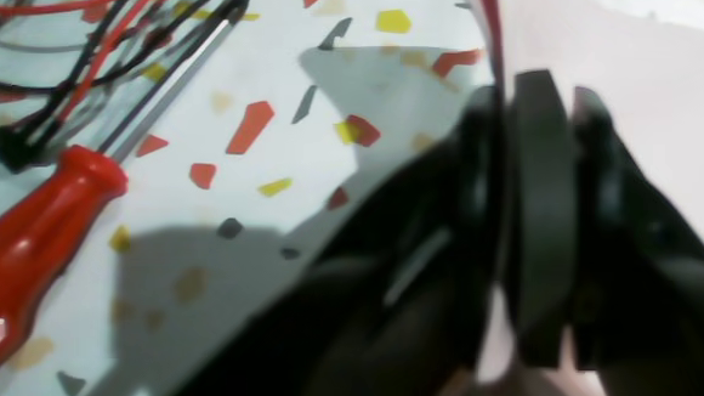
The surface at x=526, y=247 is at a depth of 8 cm.
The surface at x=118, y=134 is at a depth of 23 cm.
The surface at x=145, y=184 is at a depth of 22 cm.
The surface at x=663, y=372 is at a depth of 7 cm.
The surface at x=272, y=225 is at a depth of 21 cm.
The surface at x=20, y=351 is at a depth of 20 cm.
